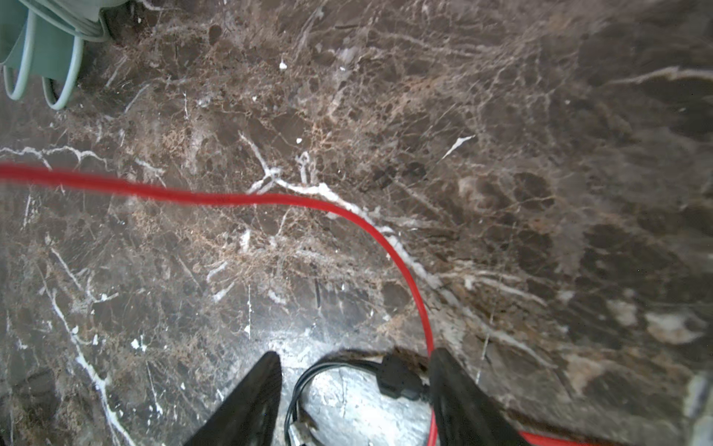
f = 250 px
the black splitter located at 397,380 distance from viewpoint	5 in
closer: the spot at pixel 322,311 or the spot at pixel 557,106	the spot at pixel 557,106
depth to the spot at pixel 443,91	5 in
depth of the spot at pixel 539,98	5 in
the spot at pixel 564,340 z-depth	4 in
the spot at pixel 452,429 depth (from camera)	3 in
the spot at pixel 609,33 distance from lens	4 in
